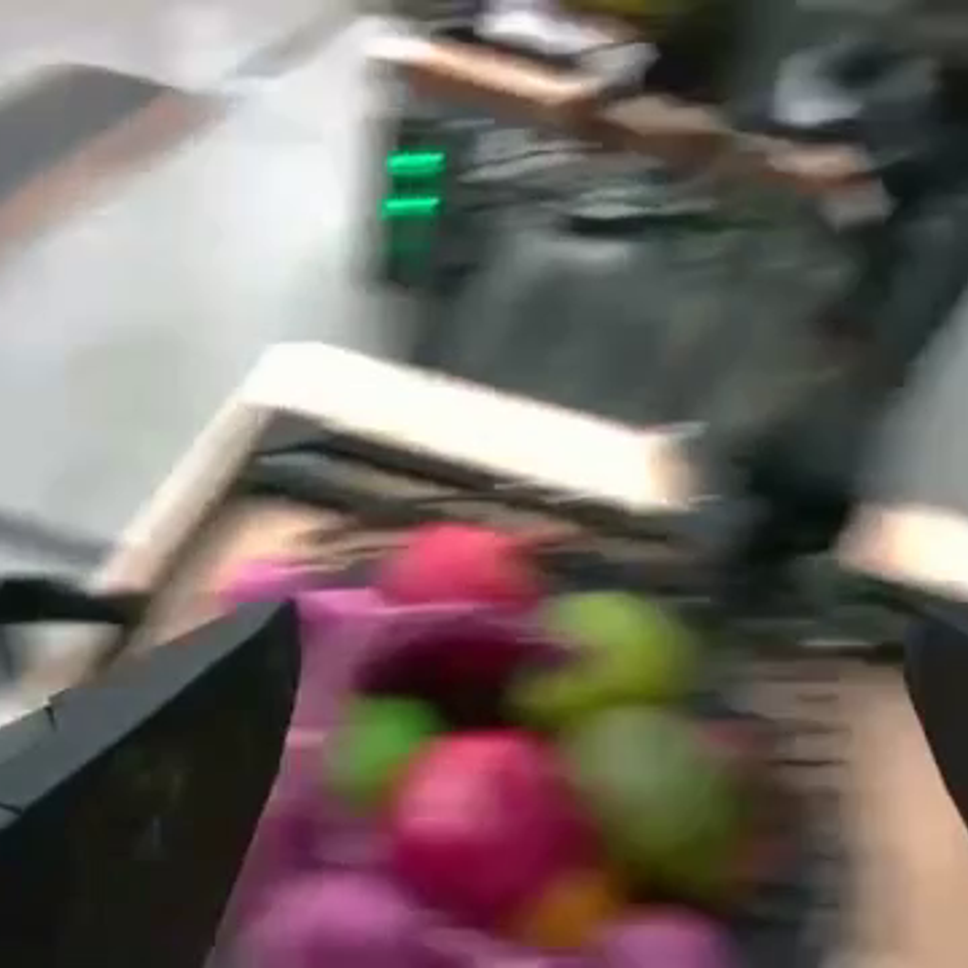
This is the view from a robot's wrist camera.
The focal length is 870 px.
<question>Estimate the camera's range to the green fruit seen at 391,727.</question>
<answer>I'd estimate 39.3 centimetres.</answer>
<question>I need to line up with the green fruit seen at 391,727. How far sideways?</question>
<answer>It's 8.0 centimetres left.</answer>
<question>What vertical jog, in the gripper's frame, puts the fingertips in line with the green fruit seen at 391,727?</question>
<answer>Moving 17.9 centimetres down aligns it.</answer>
